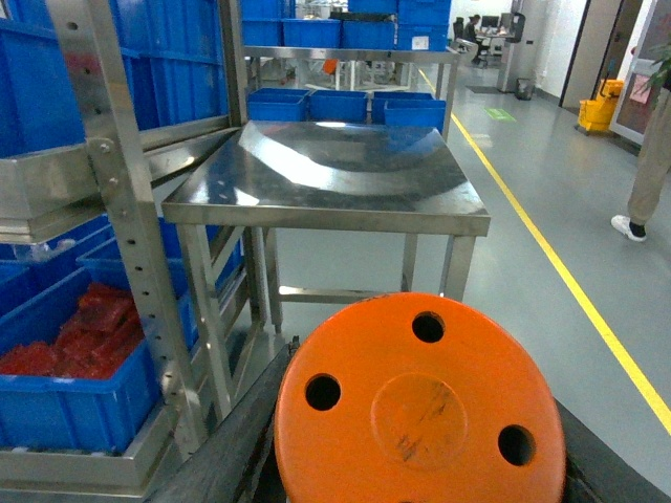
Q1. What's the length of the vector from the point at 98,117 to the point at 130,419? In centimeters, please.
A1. They're about 54.3 cm apart.

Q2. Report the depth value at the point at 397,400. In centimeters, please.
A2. It's roughly 6.5 cm from the lens.

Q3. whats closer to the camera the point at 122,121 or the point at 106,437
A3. The point at 122,121 is nearer the lens.

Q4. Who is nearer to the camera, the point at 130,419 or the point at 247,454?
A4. The point at 247,454, by the look of it.

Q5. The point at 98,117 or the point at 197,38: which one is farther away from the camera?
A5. The point at 197,38 is farther.

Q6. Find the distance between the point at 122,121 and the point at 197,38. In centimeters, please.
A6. ~57.9 cm

